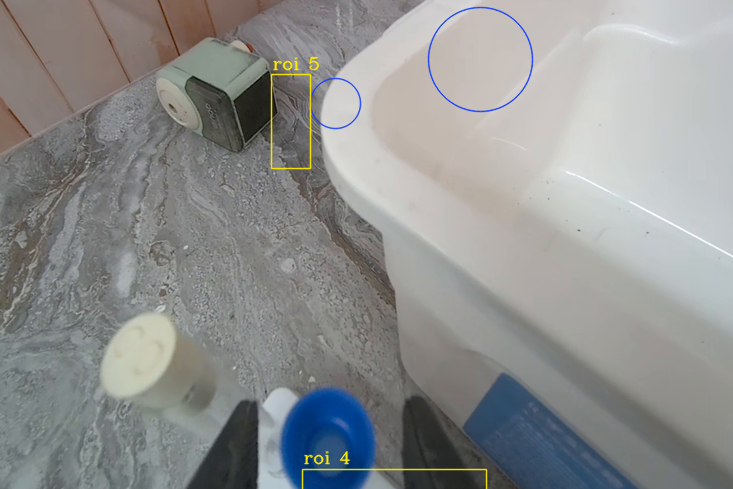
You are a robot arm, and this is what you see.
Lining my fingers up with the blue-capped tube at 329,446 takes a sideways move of 1 millimeter right.
